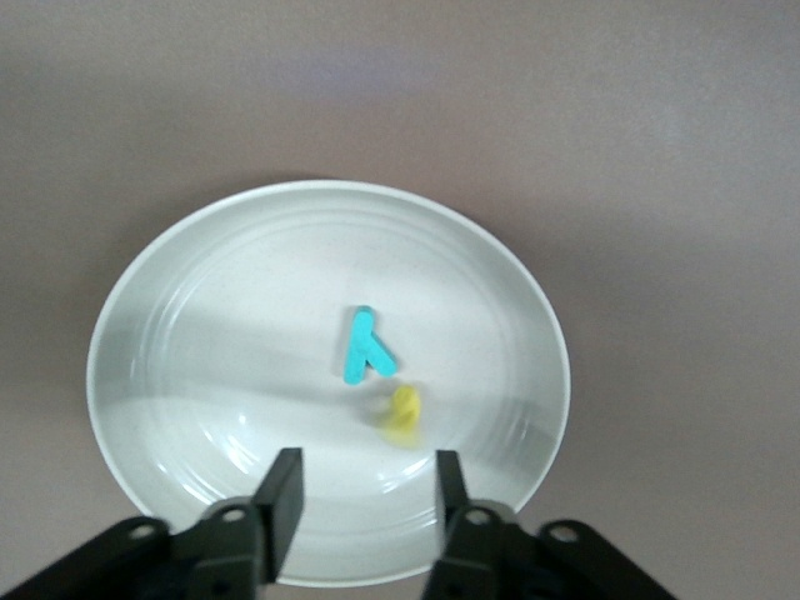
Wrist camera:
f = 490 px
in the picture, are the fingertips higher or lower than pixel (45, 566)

higher

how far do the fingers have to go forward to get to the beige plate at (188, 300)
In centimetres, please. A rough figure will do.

4

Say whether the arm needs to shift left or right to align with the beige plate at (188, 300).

left

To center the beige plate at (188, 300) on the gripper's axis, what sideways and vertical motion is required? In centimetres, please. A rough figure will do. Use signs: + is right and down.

[-8, -6]

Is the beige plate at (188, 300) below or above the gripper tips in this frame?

above

